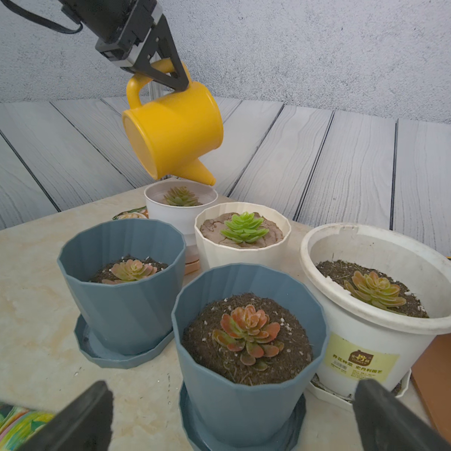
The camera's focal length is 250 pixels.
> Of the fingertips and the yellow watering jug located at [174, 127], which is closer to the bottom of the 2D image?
The fingertips
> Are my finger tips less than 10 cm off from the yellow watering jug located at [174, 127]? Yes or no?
No
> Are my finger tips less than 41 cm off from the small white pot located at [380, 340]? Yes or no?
Yes
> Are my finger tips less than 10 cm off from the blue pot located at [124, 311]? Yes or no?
No
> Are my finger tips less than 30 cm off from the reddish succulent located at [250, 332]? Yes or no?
Yes
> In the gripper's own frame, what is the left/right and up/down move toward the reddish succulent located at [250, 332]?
1.1 cm to the right, then 8.1 cm down
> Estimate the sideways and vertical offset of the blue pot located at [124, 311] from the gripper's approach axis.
11.6 cm to the left, then 8.9 cm down
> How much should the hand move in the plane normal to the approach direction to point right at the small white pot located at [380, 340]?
12.6 cm to the right, then 8.6 cm down
